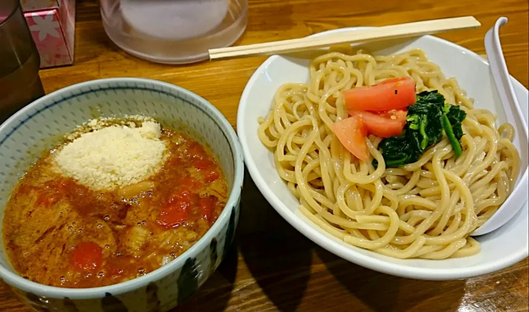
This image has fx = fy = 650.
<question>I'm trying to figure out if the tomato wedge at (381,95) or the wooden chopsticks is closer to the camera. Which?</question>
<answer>the tomato wedge</answer>
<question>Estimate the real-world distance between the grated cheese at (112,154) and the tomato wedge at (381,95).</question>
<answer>approx. 6.8 in</answer>
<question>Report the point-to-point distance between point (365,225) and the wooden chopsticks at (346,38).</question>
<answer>approx. 6.2 in</answer>
